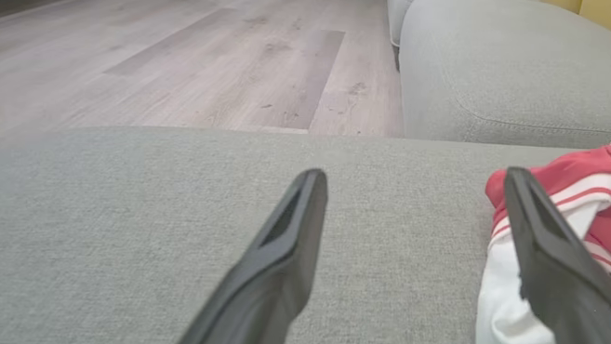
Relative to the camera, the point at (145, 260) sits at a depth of 1 foot.
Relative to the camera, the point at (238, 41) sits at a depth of 7 feet.
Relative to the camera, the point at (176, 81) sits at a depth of 5 feet.
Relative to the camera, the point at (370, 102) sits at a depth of 5 feet.
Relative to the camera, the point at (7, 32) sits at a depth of 7 feet.
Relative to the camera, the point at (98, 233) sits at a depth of 1 foot.
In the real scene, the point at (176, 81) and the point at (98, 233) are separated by 4 feet, point to point.
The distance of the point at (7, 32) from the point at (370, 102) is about 5 feet.
